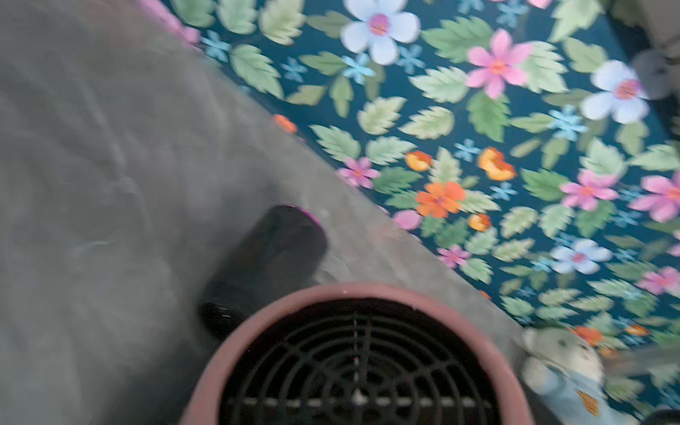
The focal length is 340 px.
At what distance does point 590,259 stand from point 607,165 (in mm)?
195

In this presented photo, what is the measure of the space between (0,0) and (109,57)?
0.265 feet

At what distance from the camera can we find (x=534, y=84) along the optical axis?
1.234ft

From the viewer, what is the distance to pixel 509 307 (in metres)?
0.677

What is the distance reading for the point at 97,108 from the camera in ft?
1.040

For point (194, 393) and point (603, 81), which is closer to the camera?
point (194, 393)

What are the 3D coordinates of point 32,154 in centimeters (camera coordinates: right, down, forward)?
(-23.4, -4.3, 27.3)

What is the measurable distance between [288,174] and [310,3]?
19.1 centimetres

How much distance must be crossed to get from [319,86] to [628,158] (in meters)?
0.419

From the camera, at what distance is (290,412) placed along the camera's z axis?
0.226 feet

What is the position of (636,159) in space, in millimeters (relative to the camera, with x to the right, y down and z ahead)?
(392, -66, 410)

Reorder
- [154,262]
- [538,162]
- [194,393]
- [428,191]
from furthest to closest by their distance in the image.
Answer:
[428,191]
[538,162]
[154,262]
[194,393]

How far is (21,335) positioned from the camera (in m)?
0.232

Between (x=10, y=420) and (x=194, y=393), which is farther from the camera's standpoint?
(x=10, y=420)

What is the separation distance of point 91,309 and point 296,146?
283 millimetres

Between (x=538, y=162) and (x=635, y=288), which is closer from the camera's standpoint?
(x=538, y=162)

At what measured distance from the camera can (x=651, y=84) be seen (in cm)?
34.5

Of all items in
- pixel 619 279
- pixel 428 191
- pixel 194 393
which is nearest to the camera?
pixel 194 393

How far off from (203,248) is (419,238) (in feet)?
1.238

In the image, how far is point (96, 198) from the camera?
28.9 centimetres

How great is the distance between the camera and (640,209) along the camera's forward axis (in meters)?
0.462

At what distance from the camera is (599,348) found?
72.4cm

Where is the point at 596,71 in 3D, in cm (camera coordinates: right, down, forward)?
(29.1, -15.0, 35.0)
